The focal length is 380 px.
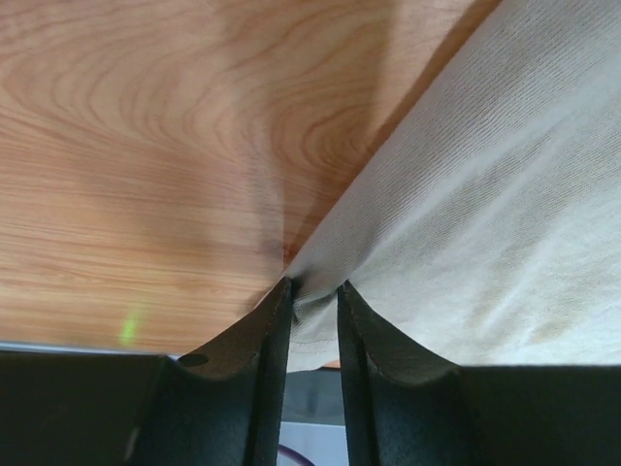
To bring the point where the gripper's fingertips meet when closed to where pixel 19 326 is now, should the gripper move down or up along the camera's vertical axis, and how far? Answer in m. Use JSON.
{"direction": "down", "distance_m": 0.028}

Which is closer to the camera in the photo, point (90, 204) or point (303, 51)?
point (303, 51)

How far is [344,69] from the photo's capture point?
81mm

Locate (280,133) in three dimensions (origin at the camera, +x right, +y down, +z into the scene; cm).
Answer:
(-0.9, -2.5, 9.4)

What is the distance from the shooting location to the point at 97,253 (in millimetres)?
140

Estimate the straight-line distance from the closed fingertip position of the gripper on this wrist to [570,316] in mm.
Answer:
109

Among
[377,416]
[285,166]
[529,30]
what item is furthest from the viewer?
[285,166]

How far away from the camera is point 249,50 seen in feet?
0.257

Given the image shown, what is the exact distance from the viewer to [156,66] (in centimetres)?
8.2

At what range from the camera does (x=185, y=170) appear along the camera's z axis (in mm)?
105

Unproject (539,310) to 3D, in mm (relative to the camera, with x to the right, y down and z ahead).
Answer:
(93, 31, 156)

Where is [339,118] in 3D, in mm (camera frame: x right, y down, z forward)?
(5, -28, 90)

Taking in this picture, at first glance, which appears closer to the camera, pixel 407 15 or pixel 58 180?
pixel 407 15

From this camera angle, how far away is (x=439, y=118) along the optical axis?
0.292 feet

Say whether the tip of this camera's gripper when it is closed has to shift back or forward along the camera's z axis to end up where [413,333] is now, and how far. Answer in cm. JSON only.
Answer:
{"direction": "forward", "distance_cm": 2.9}

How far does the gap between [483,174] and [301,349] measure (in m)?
0.120

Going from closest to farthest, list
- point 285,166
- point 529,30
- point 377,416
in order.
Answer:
point 377,416 < point 529,30 < point 285,166

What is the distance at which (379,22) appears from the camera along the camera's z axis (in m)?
0.073

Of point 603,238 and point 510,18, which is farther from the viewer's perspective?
point 603,238

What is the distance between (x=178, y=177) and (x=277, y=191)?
0.029 metres

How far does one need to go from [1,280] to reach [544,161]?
208 millimetres

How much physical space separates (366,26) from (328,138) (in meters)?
0.028

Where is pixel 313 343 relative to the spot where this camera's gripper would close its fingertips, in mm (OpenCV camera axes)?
(0, 31, 33)

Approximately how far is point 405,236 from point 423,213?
12mm

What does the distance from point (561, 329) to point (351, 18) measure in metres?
0.162

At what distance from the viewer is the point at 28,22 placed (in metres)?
0.076

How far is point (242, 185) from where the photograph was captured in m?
0.109
